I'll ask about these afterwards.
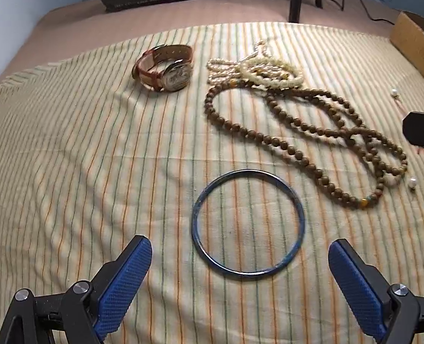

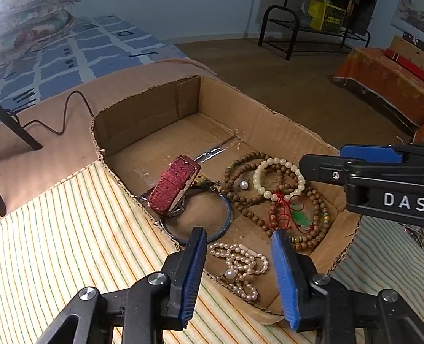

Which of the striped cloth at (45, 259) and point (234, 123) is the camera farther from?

Point (234, 123)

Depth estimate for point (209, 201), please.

238 millimetres

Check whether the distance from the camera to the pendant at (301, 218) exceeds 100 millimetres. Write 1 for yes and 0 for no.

1

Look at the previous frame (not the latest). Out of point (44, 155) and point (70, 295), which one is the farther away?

Point (44, 155)

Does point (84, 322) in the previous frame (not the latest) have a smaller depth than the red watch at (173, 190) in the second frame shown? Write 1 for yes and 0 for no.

1

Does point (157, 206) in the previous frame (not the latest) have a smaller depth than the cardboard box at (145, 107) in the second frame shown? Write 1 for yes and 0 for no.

1

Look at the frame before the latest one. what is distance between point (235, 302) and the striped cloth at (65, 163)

174 millimetres

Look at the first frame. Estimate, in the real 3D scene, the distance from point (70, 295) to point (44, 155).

171 millimetres

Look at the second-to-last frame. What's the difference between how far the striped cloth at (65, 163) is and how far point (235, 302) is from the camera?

54 millimetres

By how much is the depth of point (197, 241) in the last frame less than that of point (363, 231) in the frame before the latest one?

25 millimetres

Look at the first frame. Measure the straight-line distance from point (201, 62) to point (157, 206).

156 millimetres

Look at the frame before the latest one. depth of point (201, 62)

226 millimetres

